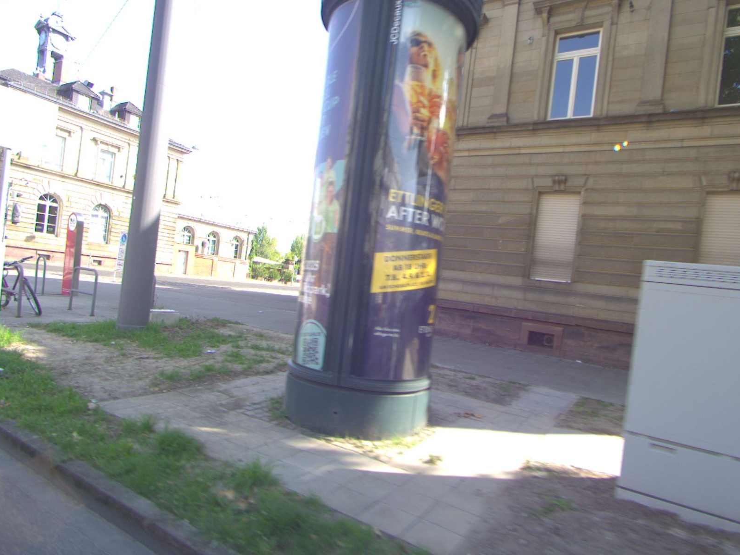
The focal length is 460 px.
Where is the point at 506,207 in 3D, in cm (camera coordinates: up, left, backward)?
(172, -348, -1157)

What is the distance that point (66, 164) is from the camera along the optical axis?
32418mm

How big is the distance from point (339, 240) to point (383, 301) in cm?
69

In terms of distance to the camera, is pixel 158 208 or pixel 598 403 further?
pixel 158 208

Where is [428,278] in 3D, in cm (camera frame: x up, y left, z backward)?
(-1, -58, -442)

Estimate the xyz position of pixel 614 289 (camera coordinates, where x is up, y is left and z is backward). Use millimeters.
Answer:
(-252, -5551, -10140)

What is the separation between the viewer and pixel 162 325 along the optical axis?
870 cm

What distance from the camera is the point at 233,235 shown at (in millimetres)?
51456

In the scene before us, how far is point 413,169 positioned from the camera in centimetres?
423

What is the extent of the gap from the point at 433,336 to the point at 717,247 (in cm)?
837

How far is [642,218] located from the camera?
994cm

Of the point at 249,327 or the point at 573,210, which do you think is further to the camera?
the point at 573,210

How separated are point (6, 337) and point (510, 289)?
9.80 metres

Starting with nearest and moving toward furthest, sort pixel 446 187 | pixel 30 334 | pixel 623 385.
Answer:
pixel 446 187 → pixel 30 334 → pixel 623 385

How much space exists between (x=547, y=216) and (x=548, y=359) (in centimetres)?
355

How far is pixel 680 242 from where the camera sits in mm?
9510

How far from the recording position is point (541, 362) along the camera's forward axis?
9376 mm

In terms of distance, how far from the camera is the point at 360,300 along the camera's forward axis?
13.7ft

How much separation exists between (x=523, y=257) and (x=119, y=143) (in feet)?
112

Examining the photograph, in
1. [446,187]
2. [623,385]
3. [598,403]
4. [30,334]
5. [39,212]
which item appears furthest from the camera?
[39,212]

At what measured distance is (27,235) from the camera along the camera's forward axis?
101 feet

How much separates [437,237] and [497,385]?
10.7 ft

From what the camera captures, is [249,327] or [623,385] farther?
[249,327]
